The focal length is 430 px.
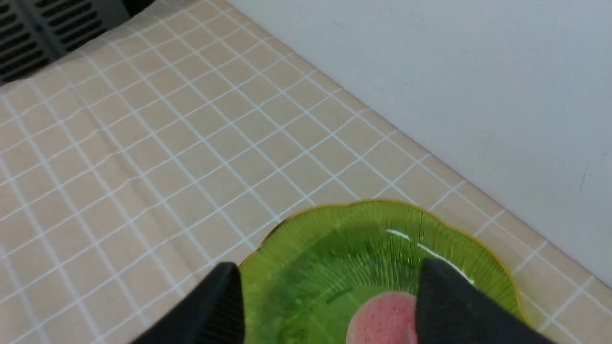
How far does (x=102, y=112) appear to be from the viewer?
47.9 centimetres

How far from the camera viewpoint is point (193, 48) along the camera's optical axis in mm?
543

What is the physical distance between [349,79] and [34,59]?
0.439 meters

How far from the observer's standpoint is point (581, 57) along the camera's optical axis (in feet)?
0.918

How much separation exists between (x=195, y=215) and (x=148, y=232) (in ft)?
0.143

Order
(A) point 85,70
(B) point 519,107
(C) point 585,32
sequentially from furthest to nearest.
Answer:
(A) point 85,70 > (B) point 519,107 > (C) point 585,32

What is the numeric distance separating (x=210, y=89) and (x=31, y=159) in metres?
0.197

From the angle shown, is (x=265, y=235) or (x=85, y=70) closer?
(x=265, y=235)

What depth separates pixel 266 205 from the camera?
1.347ft

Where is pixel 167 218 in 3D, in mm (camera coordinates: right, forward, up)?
(-127, 400, -39)

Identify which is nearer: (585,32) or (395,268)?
(585,32)

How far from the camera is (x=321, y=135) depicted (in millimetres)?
463

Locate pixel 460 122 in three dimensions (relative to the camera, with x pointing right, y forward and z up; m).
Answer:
(0.145, 0.406, 0.051)

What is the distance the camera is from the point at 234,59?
53.1cm

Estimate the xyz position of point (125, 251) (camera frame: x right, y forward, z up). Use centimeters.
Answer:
(-15.7, 38.2, -6.5)

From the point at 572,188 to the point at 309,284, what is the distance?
0.761 ft

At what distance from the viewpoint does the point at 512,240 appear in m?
0.401

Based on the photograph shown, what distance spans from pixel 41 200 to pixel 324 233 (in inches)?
10.52

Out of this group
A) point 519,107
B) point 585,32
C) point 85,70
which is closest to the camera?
point 585,32

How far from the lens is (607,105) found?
0.287 meters

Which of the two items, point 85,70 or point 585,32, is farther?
point 85,70

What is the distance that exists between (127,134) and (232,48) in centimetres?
17.4

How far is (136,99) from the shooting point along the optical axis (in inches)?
19.28
